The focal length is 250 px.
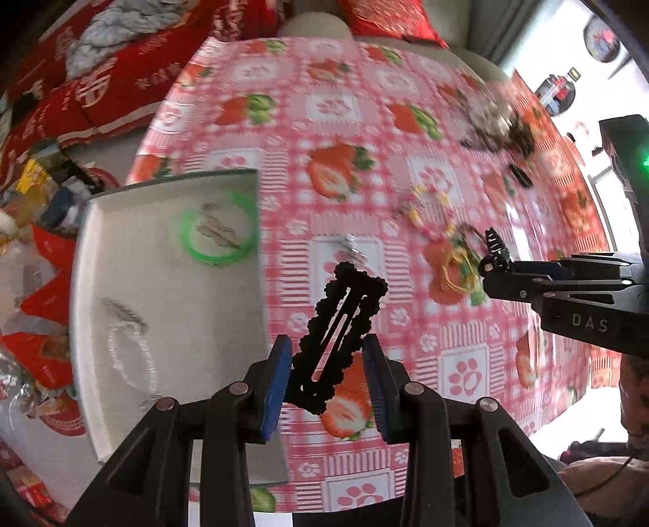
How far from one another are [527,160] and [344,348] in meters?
0.542

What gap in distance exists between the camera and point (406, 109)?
12.78 inches

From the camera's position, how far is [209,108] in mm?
284

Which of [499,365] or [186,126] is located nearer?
[499,365]

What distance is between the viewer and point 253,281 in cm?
22.4

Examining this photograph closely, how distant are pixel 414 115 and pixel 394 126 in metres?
0.061

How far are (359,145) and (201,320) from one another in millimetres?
273

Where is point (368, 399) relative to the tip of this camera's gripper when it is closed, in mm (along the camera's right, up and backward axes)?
(39, -83, -86)

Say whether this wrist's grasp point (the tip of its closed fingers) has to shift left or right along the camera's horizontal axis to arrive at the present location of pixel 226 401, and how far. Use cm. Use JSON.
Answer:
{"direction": "left", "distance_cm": 3.2}

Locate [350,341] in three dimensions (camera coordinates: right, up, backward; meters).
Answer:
(0.011, -0.031, -0.119)

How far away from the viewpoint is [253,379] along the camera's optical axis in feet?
0.277

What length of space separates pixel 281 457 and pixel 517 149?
62.3 cm

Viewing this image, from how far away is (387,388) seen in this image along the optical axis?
3.11 inches

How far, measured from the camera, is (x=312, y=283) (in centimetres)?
23.8

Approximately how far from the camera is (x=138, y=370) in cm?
17.7

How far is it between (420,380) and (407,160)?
10.52 inches

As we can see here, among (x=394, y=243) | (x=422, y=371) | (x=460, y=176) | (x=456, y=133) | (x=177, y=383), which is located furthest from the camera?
(x=456, y=133)

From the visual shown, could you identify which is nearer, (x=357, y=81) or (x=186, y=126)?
(x=186, y=126)

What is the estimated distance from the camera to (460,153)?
0.315 m

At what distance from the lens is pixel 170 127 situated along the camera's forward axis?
0.266 metres

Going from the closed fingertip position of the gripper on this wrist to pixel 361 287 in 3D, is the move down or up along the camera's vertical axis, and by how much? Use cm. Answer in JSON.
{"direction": "up", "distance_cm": 3.0}

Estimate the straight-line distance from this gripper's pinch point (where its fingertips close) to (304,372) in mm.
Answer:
21

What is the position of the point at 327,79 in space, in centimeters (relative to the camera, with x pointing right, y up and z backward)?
(0.0, 33.2, -32.5)

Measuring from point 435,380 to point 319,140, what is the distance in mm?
311

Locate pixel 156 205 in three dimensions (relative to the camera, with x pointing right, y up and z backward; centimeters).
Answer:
(-18.9, 7.9, -22.2)

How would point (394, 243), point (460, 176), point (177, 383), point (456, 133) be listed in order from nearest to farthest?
1. point (177, 383)
2. point (394, 243)
3. point (460, 176)
4. point (456, 133)

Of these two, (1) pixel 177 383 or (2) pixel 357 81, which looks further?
(2) pixel 357 81
